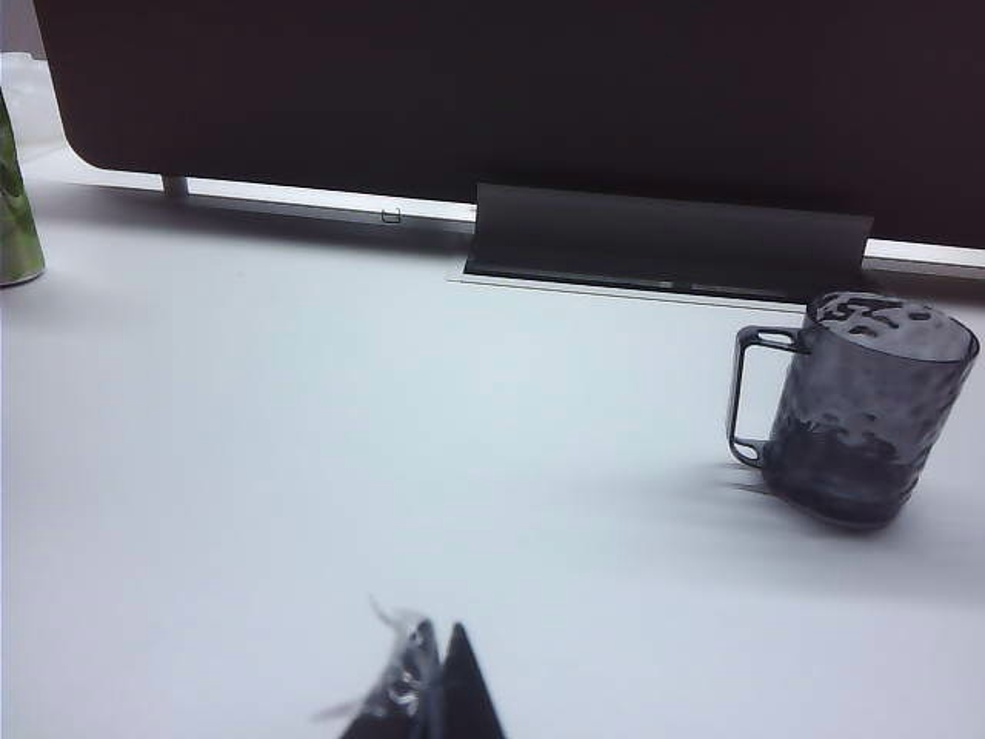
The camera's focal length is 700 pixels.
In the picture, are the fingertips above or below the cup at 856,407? below
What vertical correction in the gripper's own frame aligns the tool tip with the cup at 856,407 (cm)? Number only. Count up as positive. -9.4
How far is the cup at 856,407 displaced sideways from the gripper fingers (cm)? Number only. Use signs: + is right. 17.1
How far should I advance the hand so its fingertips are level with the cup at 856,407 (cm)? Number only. 21.6
